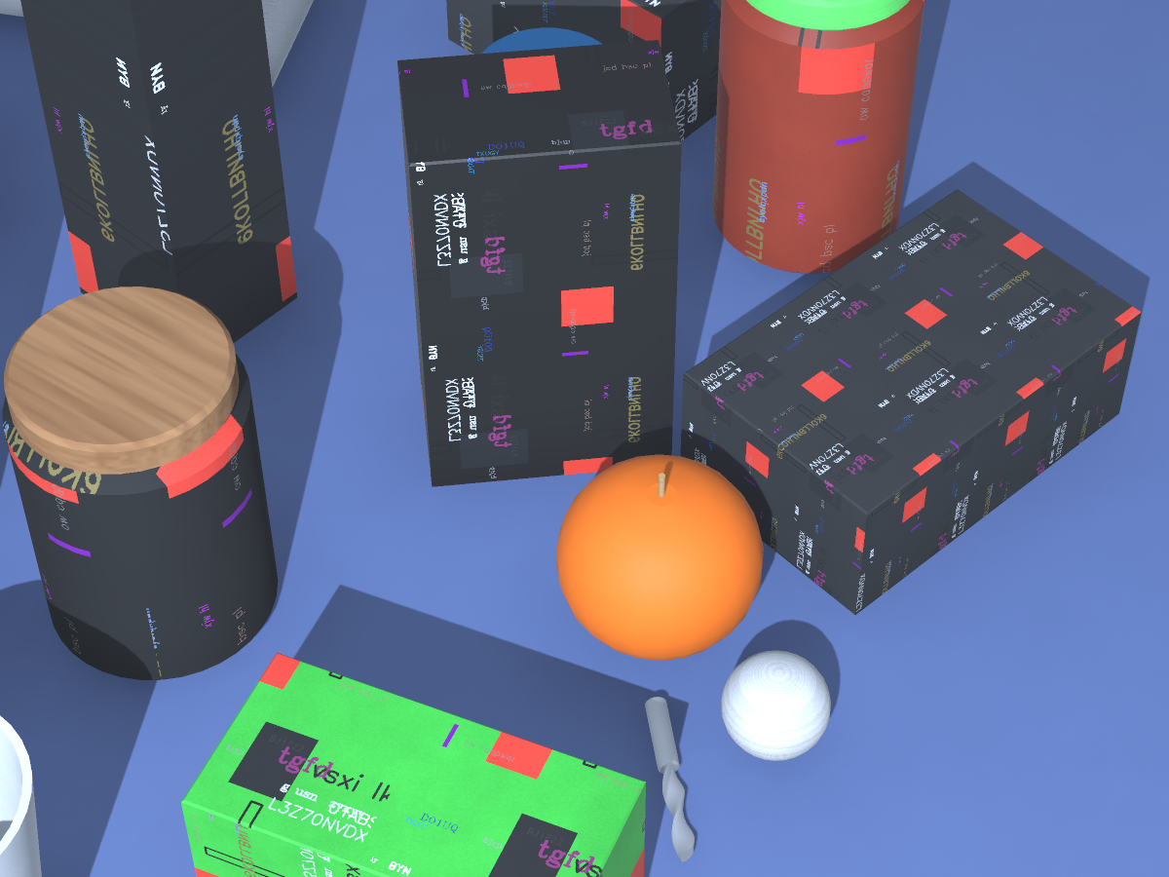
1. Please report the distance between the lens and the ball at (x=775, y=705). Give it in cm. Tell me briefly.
About 92.0 cm.
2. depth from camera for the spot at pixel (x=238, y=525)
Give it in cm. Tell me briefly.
93.2 cm, roughly.
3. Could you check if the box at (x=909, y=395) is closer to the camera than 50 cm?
No
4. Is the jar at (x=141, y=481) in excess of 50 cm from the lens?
Yes
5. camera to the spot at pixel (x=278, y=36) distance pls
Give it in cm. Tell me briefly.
Approximately 119.7 cm.
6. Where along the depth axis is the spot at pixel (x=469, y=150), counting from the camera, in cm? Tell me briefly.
Looks like 91.5 cm.
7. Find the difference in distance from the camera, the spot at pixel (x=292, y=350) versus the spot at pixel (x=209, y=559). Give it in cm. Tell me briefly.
Something like 16.1 cm.
